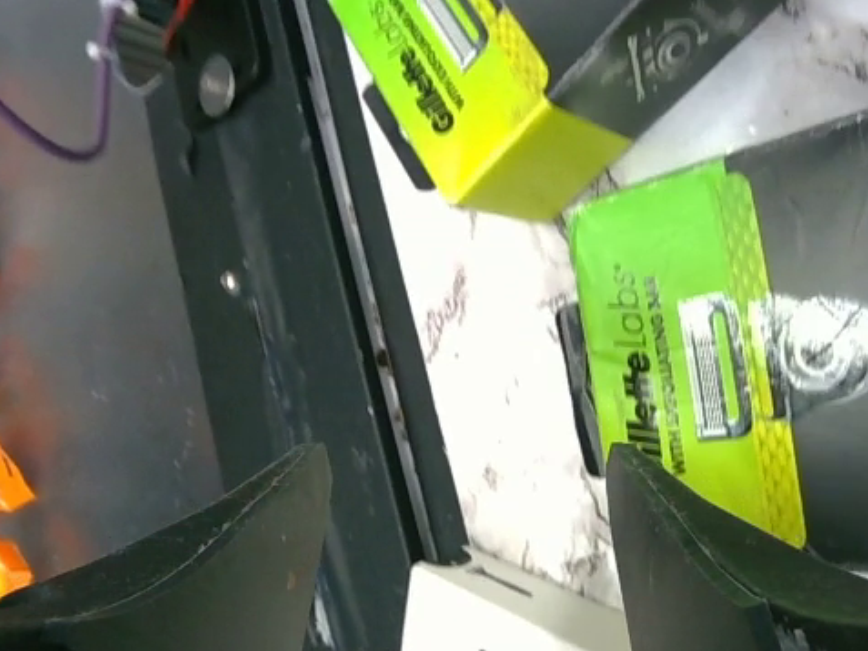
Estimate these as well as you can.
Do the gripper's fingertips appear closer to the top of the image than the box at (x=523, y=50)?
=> no
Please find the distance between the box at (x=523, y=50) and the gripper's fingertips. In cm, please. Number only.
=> 12.0
